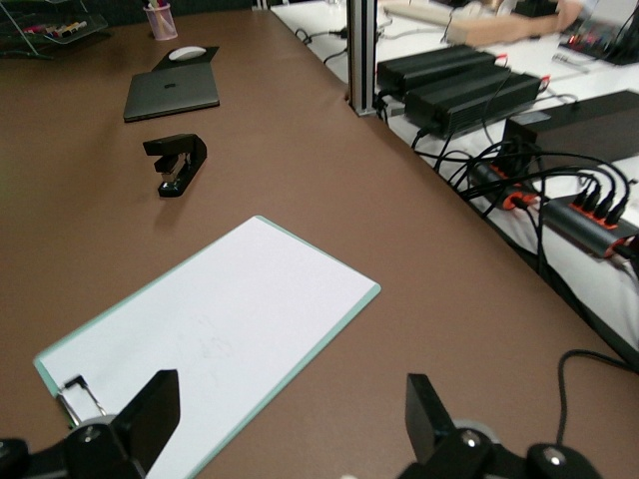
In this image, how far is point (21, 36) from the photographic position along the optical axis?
1281 millimetres

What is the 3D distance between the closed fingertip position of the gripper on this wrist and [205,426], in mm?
217

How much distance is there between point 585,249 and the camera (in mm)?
476

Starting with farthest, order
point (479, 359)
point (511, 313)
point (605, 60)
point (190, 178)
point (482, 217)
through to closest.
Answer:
point (605, 60) > point (190, 178) > point (482, 217) > point (511, 313) > point (479, 359)

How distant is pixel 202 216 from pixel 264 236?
4.40 inches

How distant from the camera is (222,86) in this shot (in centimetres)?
97.5

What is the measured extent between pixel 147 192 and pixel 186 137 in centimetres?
11.0

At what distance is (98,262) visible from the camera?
50.6cm

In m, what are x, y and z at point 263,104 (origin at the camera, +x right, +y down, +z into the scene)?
(-0.132, -0.308, 0.867)

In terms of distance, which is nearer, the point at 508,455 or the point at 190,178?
the point at 508,455

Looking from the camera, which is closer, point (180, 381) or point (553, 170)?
point (180, 381)

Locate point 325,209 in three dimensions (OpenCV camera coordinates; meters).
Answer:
(0.006, -0.046, 0.559)

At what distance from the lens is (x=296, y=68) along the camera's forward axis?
3.404 ft

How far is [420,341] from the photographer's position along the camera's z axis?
0.385 m

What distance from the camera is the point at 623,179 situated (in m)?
0.443

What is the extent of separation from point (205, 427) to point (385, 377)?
0.166 m

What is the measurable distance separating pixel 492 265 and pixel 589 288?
0.105 metres

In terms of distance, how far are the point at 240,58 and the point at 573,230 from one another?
40.00 inches

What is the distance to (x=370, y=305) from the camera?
0.423 meters

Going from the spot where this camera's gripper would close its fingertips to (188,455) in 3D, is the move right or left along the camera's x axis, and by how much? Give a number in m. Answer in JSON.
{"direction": "left", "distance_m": 0.100}

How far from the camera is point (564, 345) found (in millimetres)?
371

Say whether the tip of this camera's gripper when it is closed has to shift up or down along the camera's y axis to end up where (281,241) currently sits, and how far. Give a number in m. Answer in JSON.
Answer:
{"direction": "up", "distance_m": 0.059}

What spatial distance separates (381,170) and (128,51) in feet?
3.735

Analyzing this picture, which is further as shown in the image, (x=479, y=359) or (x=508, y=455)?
(x=479, y=359)

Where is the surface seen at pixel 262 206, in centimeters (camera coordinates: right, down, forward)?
(-8.9, -5.2, 57.6)

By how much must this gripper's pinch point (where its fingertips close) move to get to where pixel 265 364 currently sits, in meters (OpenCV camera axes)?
(-0.044, 0.060, 0.211)

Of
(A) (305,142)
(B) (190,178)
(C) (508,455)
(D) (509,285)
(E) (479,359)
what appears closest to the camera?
(C) (508,455)
